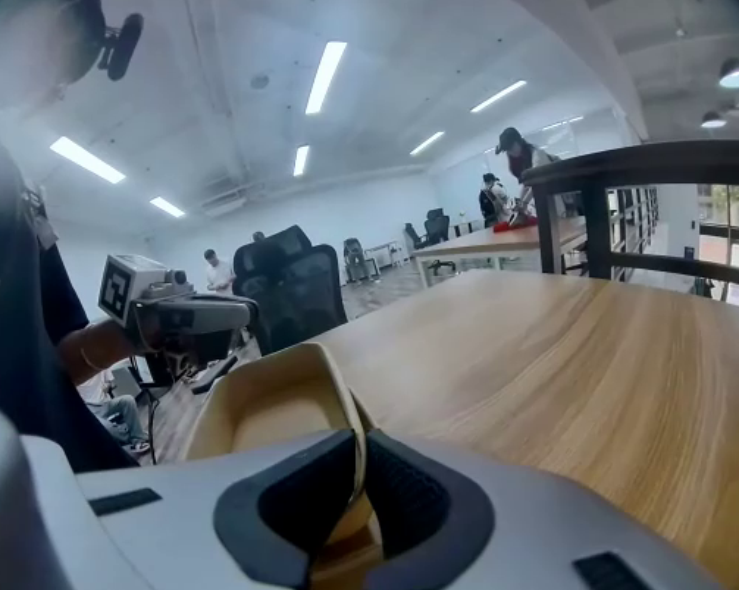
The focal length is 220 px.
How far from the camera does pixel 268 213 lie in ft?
16.234

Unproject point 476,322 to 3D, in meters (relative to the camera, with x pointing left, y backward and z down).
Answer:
(-0.182, -0.356, 0.043)

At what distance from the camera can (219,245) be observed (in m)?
4.594

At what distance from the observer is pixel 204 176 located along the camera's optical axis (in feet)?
11.754

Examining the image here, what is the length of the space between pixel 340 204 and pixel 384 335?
5.656 m

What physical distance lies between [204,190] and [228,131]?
173.4 centimetres

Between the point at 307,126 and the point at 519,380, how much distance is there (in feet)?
16.694

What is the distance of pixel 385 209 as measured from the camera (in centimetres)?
586.1

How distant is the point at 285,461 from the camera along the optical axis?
6.5cm

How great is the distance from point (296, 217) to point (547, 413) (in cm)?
574.3

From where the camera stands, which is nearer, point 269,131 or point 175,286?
point 175,286

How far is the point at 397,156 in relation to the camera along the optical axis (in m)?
5.809

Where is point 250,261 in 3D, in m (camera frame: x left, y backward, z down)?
(0.542, -0.947, -0.160)

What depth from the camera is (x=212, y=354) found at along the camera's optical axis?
238 millimetres

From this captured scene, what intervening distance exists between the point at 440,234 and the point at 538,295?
3.786m

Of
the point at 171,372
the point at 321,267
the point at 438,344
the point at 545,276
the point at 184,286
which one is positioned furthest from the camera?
the point at 321,267

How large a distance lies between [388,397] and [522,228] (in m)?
1.592

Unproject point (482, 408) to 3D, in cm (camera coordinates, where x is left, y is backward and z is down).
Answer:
(-11.2, -18.7, 10.9)

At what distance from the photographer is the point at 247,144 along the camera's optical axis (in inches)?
134.97

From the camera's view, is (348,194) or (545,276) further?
(348,194)

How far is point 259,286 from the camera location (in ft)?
3.154

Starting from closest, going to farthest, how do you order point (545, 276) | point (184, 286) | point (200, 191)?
1. point (184, 286)
2. point (545, 276)
3. point (200, 191)

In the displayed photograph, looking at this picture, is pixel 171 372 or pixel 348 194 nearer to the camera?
pixel 171 372
